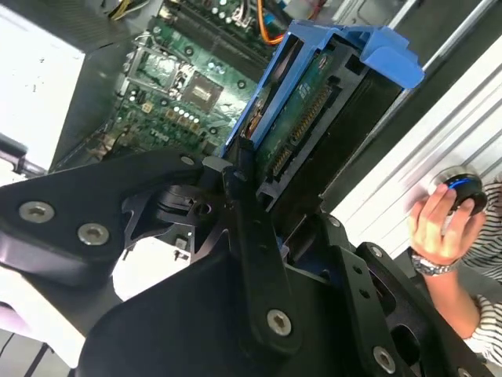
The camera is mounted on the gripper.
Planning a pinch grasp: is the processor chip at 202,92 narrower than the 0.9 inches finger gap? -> No
